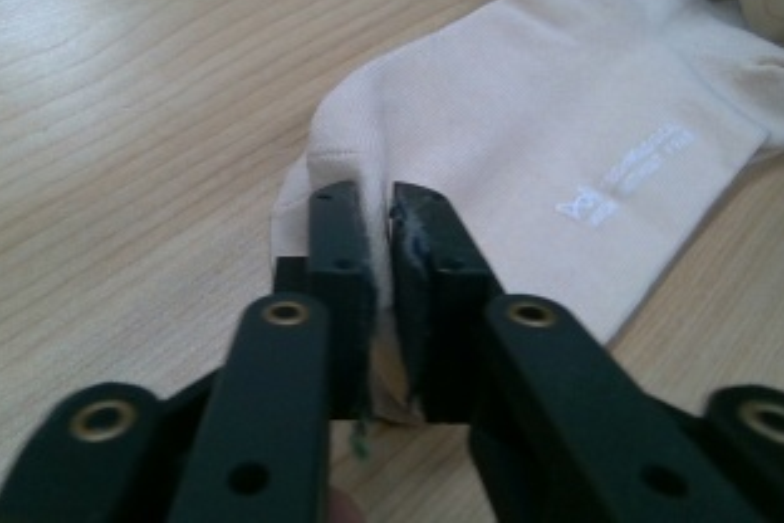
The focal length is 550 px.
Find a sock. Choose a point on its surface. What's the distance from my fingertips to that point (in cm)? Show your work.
Where the fingertips would meet: pixel (365, 257), depth ≈ 11.4 cm
Sock: pixel (579, 111), depth ≈ 14.9 cm
Forward = object depth − fingertip depth = 14.9 − 11.4 = 3.5 cm
Right of the fingertips ≈ 6.1 cm
Down from the fingertips ≈ -3.7 cm
Distance = √(forward² + right² + down²) = √(3.5² + 6.1² + (-3.7)²) = 7.9 cm
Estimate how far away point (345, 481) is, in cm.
10.1
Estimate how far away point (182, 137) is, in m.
0.14
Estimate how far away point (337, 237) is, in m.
0.08
